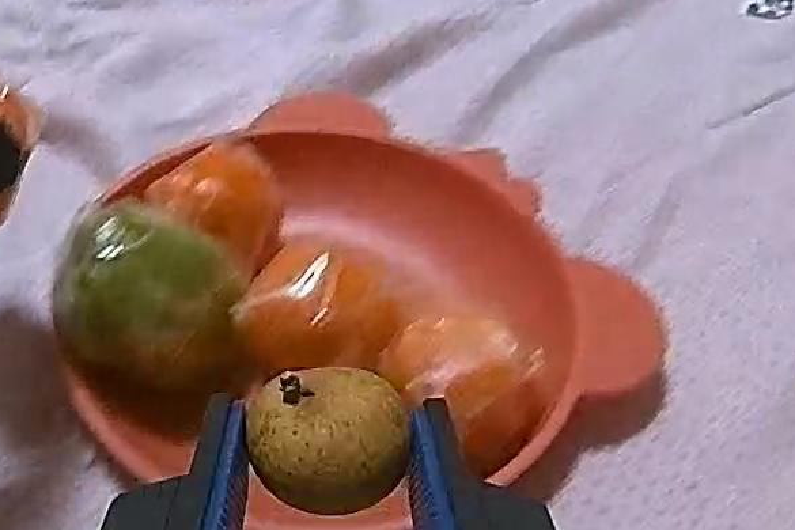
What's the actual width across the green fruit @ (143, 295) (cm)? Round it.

Around 5 cm

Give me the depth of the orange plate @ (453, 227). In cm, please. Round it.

Around 25 cm

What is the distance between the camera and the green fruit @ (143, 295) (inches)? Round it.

Around 8 in

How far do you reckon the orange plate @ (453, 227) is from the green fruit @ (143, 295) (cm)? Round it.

Around 10 cm

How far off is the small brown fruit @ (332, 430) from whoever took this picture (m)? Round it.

Around 0.11 m

